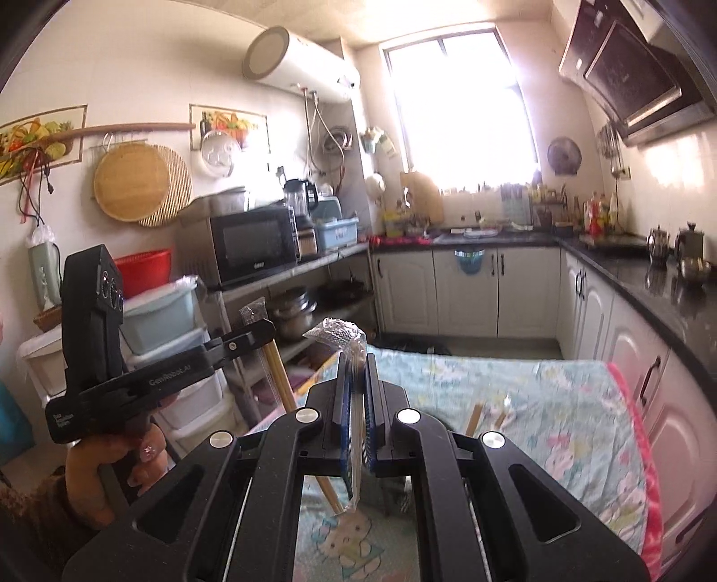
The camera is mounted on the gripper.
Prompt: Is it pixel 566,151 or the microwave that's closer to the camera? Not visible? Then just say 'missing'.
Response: The microwave

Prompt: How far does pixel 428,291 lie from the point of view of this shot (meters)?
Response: 1.76m

